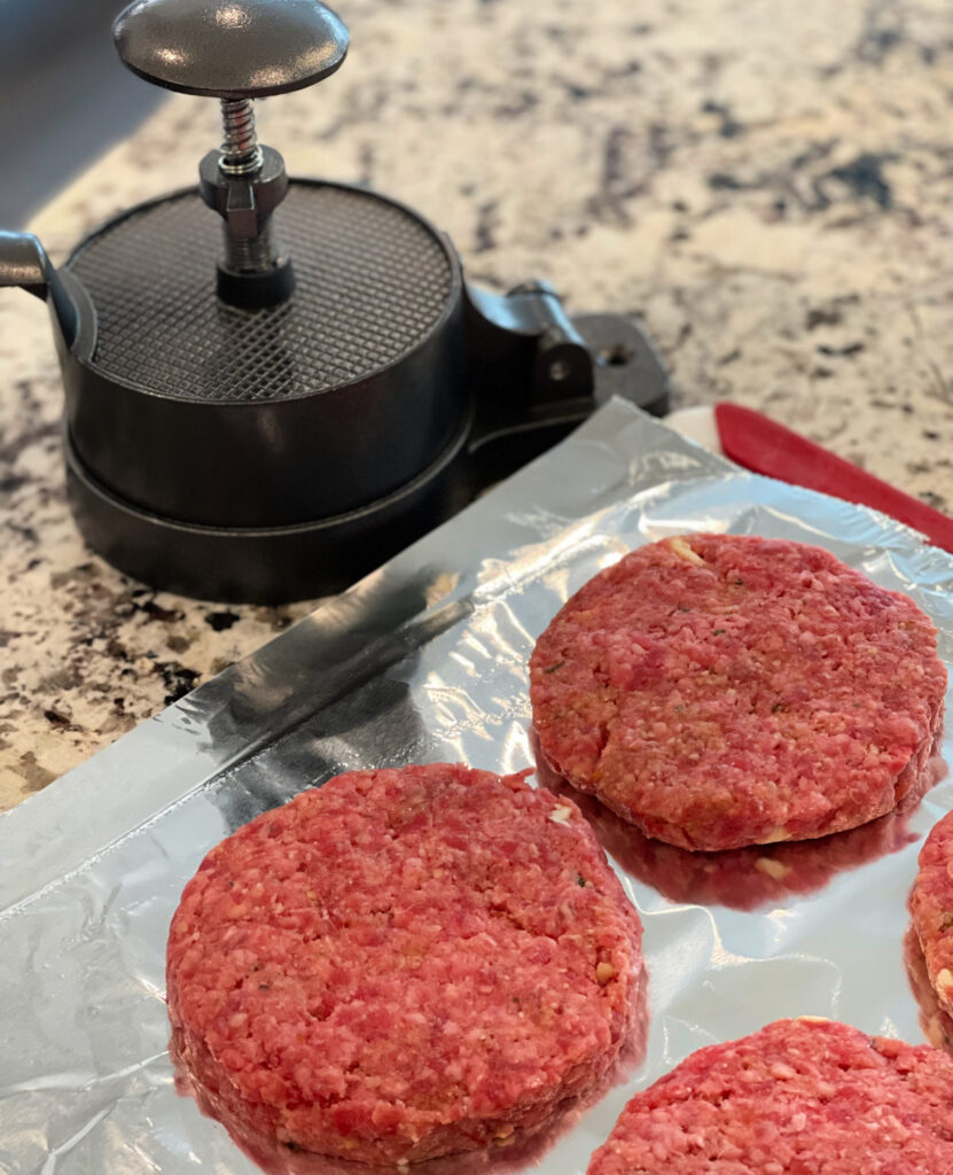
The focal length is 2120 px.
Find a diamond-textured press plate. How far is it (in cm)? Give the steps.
Location: (268, 345)
Edges: (96, 313), (452, 279)
Span in pixels = sqrt((452 - 96)^2 + (313 - 279)^2) = 358 px
Physical span ≈ 10.5 cm
Depth = focal length * physical span / span in pixels = 2120 * 10.5 / 358 = 62.2 cm
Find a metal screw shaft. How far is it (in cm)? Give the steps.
Location: (244, 165)
Edges: (235, 100), (251, 272)
Span in pixels = sqrt((251 - 235)^2 + (272 - 100)^2) = 173 px
Physical span ≈ 4.7 cm
Depth = focal length * physical span / span in pixels = 2120 * 4.7 / 173 = 57.6 cm
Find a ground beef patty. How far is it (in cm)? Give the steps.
Location: (404, 965)
Edges: (171, 1008), (640, 926)
Span in pixels = sqrt((640 - 171)^2 + (1008 - 926)^2) = 476 px
Physical span ≈ 11.6 cm
Depth = focal length * physical span / span in pixels = 2120 * 11.6 / 476 = 51.7 cm
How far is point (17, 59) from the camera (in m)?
0.778
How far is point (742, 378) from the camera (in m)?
0.732
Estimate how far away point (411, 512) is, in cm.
63.1
